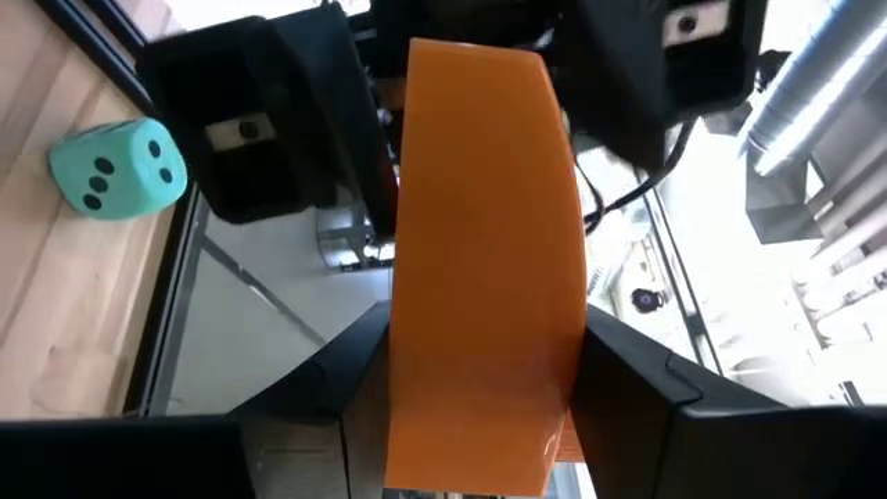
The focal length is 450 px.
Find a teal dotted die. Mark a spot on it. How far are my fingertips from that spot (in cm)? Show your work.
Where the fingertips would meet: at (485, 324), depth ≈ 10.9 cm
Teal dotted die: at (118, 168), depth ≈ 40.7 cm
Ahead = object depth - fingertip depth = 40.7 - 10.9 = 29.8 cm
Right of the fingertips ≈ -30.4 cm
Down from the fingertips ≈ -9.0 cm
Total distance = sqrt(ahead^2 + right^2 + down^2) = sqrt(29.8^2 + (-30.4)^2 + (-9.0)^2) = 43.5 cm
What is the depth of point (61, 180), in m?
0.410
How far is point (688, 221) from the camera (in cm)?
370.1
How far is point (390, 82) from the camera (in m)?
0.145
